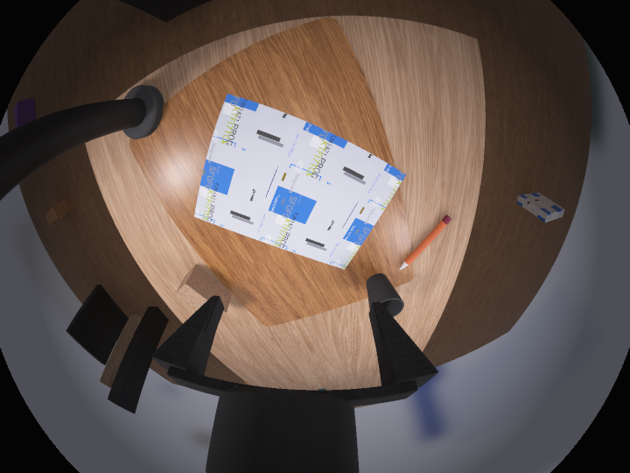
* **farther object (the cup at pixel [384, 292] | point [219, 42]):** the cup at pixel [384, 292]
* **greater camera distance (the box at pixel [202, 289], point [211, 24]):** point [211, 24]
* **the marker at pixel [426, 242] depth value:** 36.3 centimetres
* **greater camera distance (point [171, 77], point [480, 276]):** point [480, 276]
* **point [240, 67] vs point [141, 230] farther:** point [141, 230]
* **point [446, 171] distance to camera:** 30.2 centimetres
